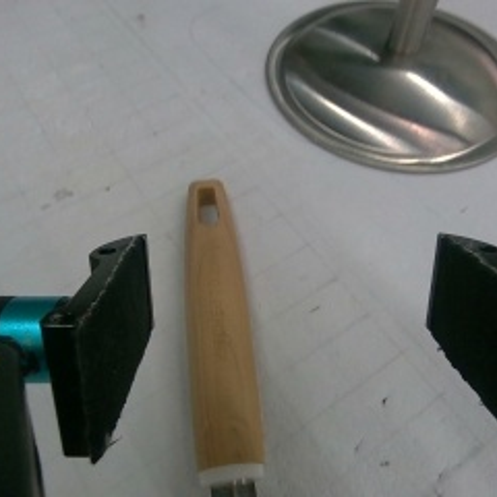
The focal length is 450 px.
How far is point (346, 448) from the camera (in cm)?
15.0
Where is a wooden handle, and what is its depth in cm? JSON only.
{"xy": [226, 417], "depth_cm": 13.7}
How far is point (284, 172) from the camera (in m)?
0.22
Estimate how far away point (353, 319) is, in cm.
17.5
